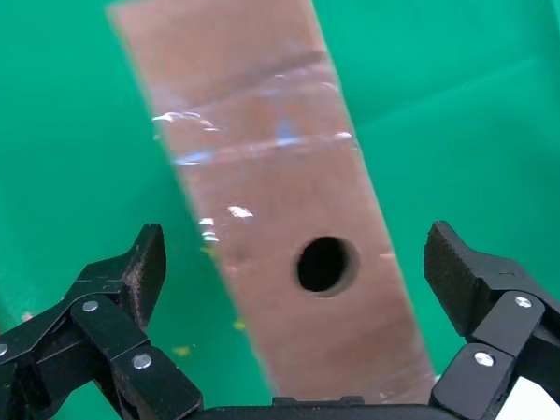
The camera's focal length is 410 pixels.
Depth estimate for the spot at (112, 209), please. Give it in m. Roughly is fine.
Estimated at 0.36 meters.

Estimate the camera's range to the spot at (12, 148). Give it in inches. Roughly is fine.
Approximately 13 inches.

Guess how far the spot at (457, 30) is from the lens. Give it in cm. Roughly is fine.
Around 37 centimeters.

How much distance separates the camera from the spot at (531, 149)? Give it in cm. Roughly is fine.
Maybe 41 centimeters.

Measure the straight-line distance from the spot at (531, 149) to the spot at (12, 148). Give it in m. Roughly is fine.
Around 0.48 meters.

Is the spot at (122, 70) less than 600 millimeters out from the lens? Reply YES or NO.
YES

